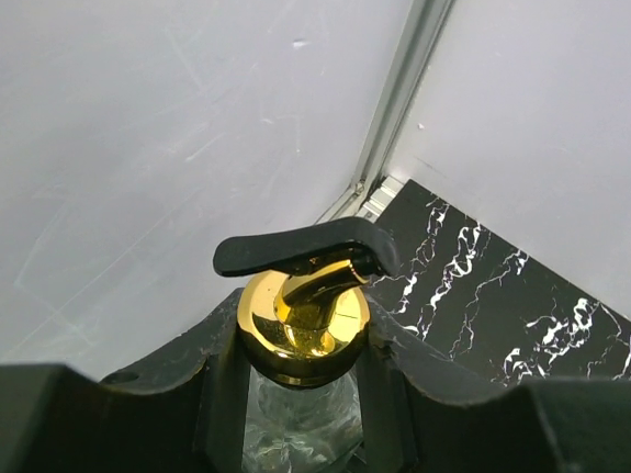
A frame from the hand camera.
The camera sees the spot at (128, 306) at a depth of 11.3 in.
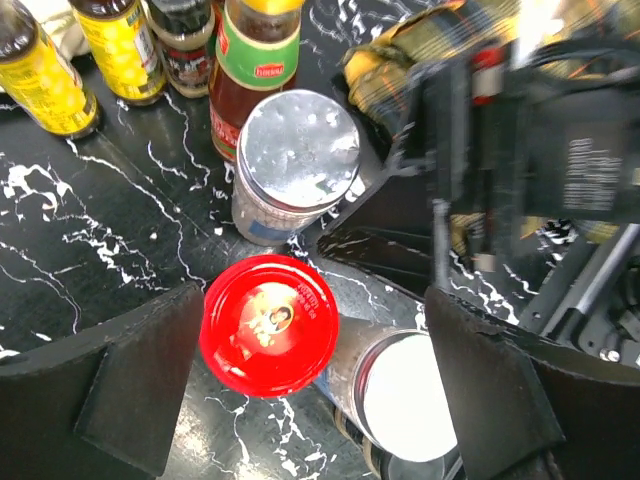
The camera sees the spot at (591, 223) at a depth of 14.4 in.
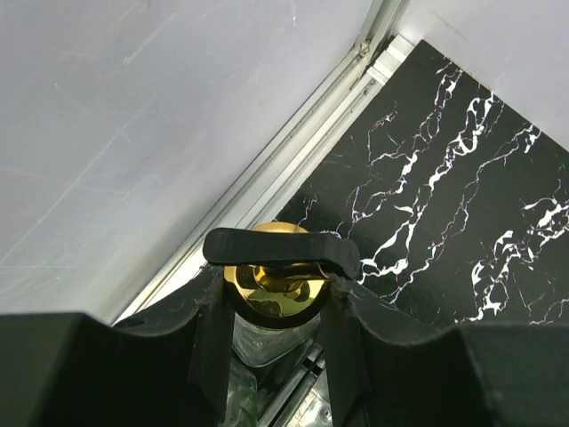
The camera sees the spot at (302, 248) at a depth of 3.9 in.
